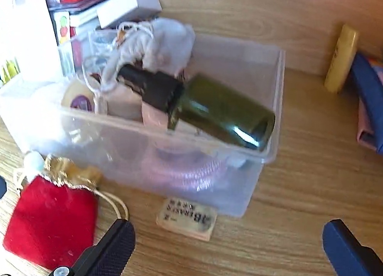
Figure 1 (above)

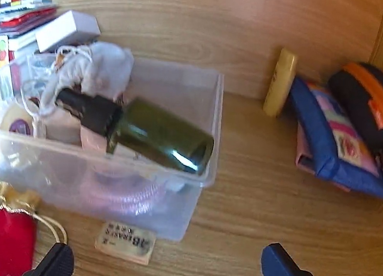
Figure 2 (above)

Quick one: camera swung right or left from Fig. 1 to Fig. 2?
right
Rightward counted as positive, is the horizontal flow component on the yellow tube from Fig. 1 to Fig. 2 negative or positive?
negative
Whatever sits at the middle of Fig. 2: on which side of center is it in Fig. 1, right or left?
right
